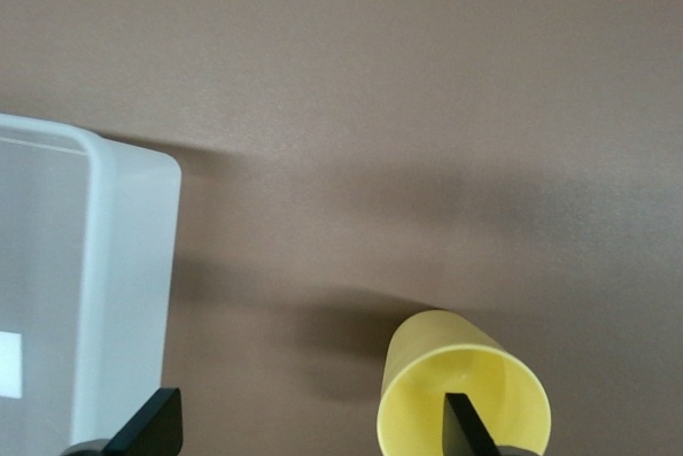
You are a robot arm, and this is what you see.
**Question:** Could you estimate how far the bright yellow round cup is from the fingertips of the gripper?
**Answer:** 12.5 centimeters

